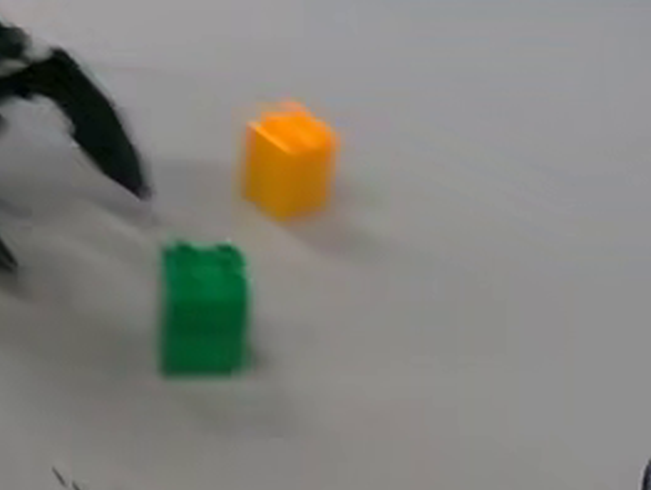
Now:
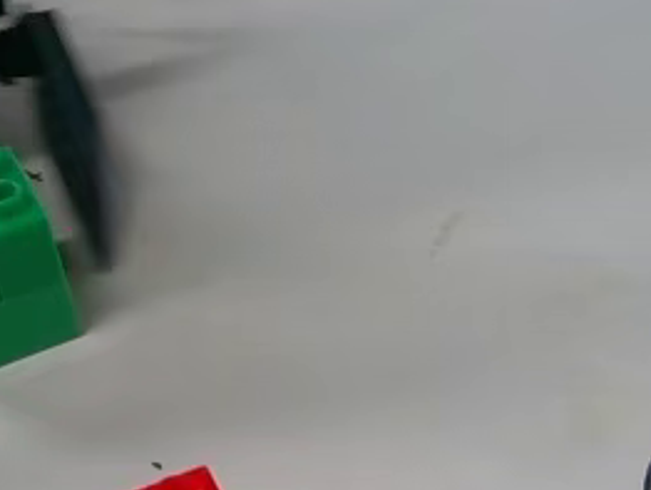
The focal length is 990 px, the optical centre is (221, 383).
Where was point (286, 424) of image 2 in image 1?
out of view
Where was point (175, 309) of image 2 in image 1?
out of view
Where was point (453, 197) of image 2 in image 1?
out of view
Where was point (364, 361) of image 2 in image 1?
out of view
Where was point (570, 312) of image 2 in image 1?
out of view
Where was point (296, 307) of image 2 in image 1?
out of view
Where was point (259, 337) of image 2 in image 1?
out of view
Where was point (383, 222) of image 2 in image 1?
out of view
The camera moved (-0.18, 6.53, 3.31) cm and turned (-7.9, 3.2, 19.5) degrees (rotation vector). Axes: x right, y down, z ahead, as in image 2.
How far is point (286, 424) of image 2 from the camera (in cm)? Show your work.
In image 1: out of view, so can't triangulate
Depth by eye ≈ 21.0 cm
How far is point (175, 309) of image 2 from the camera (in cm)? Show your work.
In image 1: out of view, so can't triangulate
Depth by eye ≈ 23.8 cm
